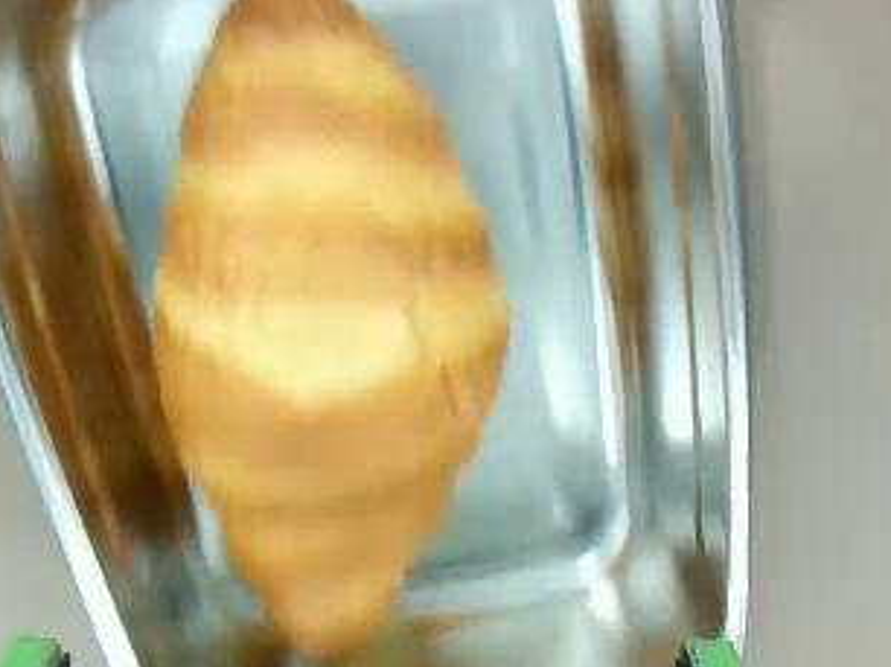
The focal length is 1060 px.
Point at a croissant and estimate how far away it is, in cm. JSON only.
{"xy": [324, 345], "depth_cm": 18.0}
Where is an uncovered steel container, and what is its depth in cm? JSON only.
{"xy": [674, 85], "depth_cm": 17.8}
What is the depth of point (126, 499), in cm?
21.1
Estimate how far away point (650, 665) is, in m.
0.222
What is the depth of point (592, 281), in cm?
22.7
